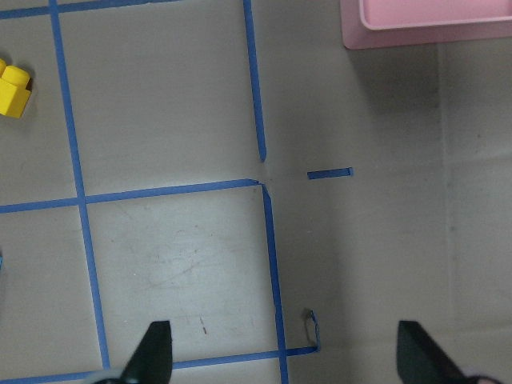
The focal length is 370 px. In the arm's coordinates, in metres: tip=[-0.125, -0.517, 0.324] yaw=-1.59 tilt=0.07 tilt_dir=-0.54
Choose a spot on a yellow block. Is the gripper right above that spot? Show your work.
Yellow block: at (12, 90)
Where the gripper would land: (261, 223)
Offset right in the picture ~ -0.293 m
Offset up in the picture ~ 0.170 m
Picture right, in the arm's axes = (cos(yaw), sin(yaw)) = (cos(-1.59), sin(-1.59)) = (-0.019, -1.000)
Picture up, in the arm's axes = (-sin(yaw), cos(yaw)) = (1.000, -0.019)
Move = offset right * picture right + offset up * picture up = -0.293 * (-0.019, -1.000) + 0.170 * (1.000, -0.019) = (0.176, 0.290) m
Goal = tip + move = (-0.125, -0.517) + (0.176, 0.290) = (0.051, -0.227) m
Length of the move = sqrt(0.176**2 + 0.290**2) = 0.339 m
Lined up (within 0.02 m)? 0.339 >= 0.02, so no
